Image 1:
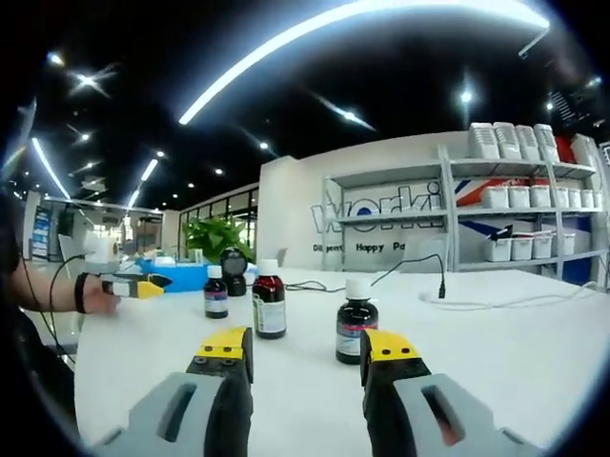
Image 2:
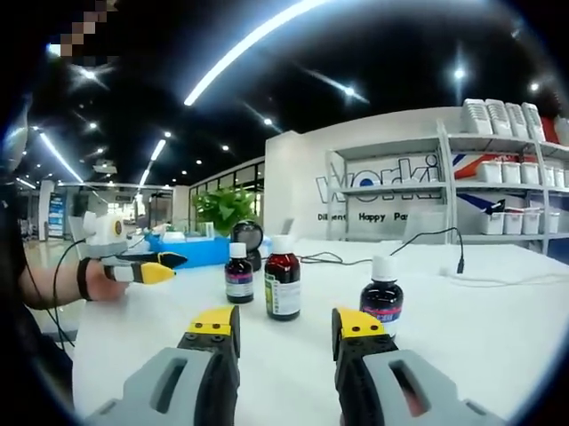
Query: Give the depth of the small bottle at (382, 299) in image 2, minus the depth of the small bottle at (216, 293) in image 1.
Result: -6.9 inches
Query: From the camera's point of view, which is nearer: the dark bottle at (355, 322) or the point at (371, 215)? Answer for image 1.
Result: the dark bottle at (355, 322)
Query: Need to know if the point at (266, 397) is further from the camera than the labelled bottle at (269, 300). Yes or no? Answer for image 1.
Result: no
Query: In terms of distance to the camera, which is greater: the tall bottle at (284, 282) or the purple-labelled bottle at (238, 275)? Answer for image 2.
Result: the purple-labelled bottle
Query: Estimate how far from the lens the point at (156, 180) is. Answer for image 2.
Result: 215.0 inches
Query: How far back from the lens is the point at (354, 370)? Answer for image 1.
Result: 7.0 inches
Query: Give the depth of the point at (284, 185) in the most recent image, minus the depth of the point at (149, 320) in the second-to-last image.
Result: 123.8 inches
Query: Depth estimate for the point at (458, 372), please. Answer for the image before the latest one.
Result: 5.1 inches
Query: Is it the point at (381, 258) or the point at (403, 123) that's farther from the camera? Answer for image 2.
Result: the point at (403, 123)
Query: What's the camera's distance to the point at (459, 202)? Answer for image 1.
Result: 80.7 inches
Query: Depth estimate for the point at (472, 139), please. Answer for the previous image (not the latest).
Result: 63.4 inches
